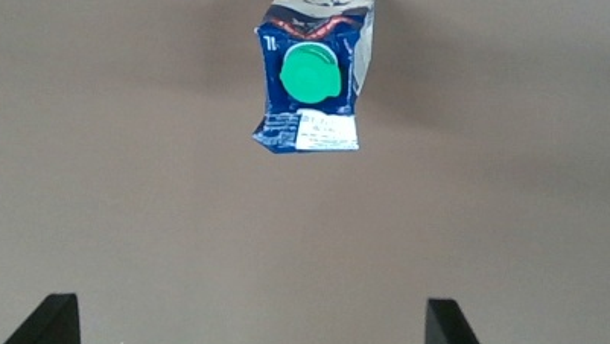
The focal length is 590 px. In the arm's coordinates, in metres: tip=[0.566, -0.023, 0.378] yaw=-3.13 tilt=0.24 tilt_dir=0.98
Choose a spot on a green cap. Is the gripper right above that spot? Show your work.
Green cap: at (309, 73)
Where the gripper would land: (318, 104)
Gap right in the picture ≈ -0.005 m
Gap up in the picture ≈ 0.019 m
Picture right, in the arm's axes = (cos(yaw), sin(yaw)) = (cos(-3.13), sin(-3.13)) = (-1.000, -0.012)
Picture up, in the arm's axes = (-sin(yaw), cos(yaw)) = (0.012, -1.000)
Move = gap right × picture right + gap up × picture up = -0.005 × (-1.000, -0.012) + 0.019 × (0.012, -1.000) = (0.005, -0.019) m
New position = tip + move = (0.566, -0.023) + (0.005, -0.019) = (0.571, -0.042) m
Length of the move = √(0.005² + (-0.019)²) = 0.01965 m
Lined up (within 0.02 m)? 0.01965 < 0.02, so yes
